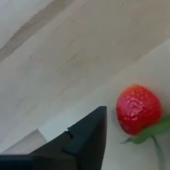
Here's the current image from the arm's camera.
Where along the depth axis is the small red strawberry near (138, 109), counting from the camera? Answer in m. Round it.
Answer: Maybe 0.10 meters.
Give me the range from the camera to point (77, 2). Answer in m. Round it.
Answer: 0.10 meters.
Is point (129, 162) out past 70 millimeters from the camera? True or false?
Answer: True
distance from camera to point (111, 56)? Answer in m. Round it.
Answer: I'd say 0.10 meters.
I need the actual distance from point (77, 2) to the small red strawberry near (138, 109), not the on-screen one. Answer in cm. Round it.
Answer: Roughly 6 centimeters.
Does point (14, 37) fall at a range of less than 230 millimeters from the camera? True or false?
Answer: True
